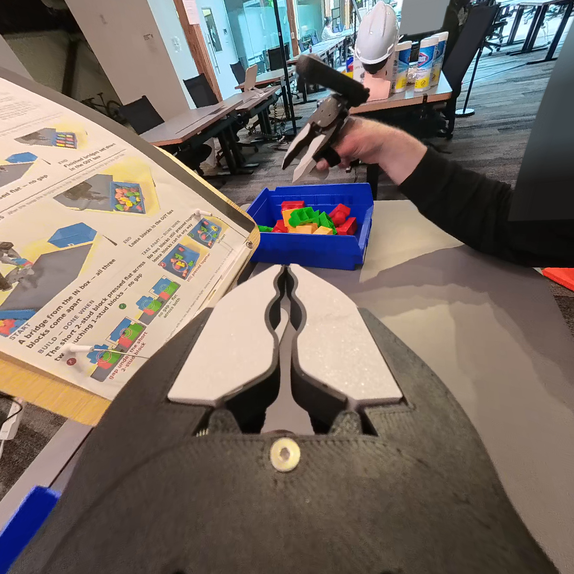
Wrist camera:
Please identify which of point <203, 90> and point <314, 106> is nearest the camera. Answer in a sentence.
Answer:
Point <203, 90> is closer.
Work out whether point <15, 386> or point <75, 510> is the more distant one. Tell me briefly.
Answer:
Farther: point <15, 386>
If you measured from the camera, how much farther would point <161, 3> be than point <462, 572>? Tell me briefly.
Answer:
Looks like 480 cm.
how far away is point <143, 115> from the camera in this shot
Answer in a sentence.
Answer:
It's 248 cm away.
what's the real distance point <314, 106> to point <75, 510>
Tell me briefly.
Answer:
Roughly 613 cm.
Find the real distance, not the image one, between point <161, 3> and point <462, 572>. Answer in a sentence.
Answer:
The distance is about 790 cm.
